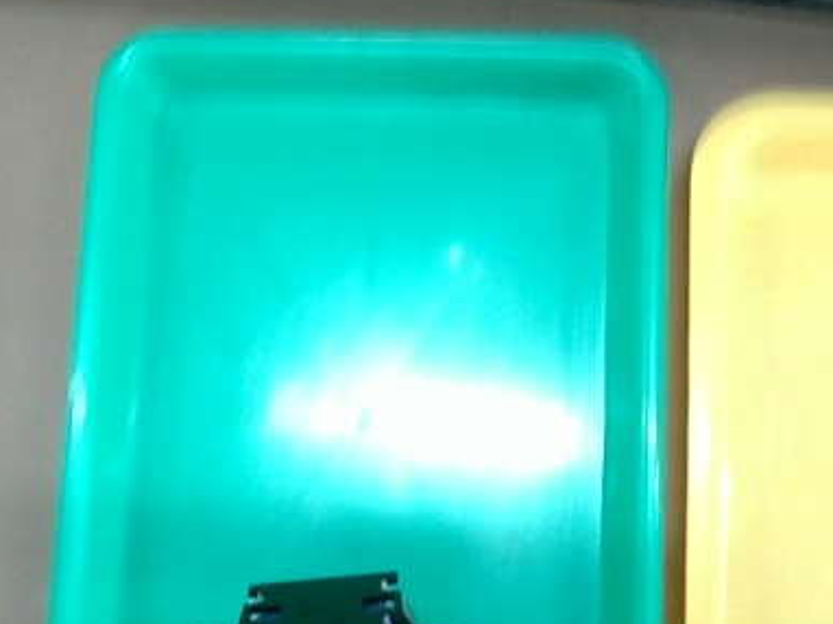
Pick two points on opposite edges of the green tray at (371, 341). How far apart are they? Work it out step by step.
Real span ≈ 24.7 cm
Edges: (71, 387), (661, 407)
Apparent span = sqrt((661 - 71)^2 + (407 - 387)^2) = 590 px
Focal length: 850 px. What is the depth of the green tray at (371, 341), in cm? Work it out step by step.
Depth = focal length * real span / apparent span = 850 * 24.7 / 590 = 35.6 cm
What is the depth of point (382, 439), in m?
0.373
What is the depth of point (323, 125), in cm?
39.2
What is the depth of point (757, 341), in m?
0.368
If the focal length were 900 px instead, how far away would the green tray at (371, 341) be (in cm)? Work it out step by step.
Depth = focal length * real span / apparent span = 900 * 24.7 / 590 = 37.7 cm
